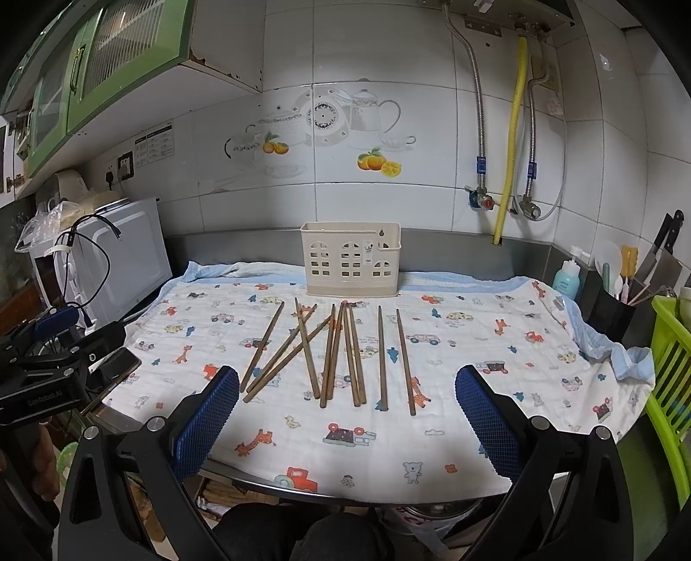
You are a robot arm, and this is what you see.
### How far from the camera would you say point (440,370) is in mm? Leave out the unit.
358

### How far into the scene is the soap bottle at (567,276), counting from the camera in mm? Leave out the unit.
437

### Does the camera see point (290,446) from a shorter distance than point (489,379)?
Yes

### is point (426,400) closer than 600 mm to the camera
Yes

### Compute the depth of point (293,452) in camera coordinates. (in mm) Leave out the unit.
250

### Of point (513,218) and point (437,488), is the latter farther from the camera?
No

